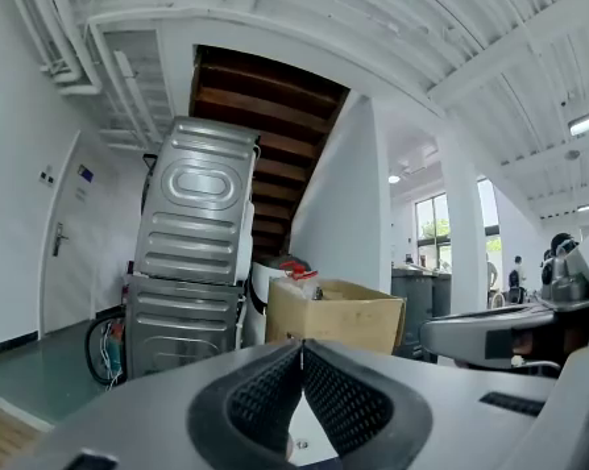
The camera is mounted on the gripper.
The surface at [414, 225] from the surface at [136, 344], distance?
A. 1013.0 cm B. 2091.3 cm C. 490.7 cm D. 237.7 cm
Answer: C.
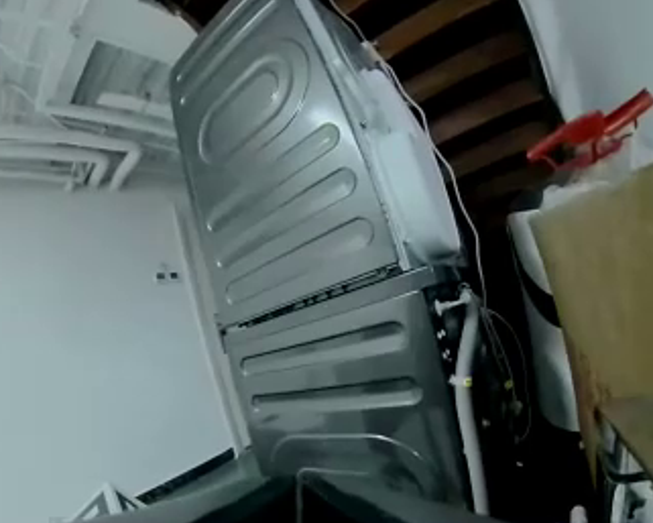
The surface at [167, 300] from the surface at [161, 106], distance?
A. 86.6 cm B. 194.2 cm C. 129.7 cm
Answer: C.
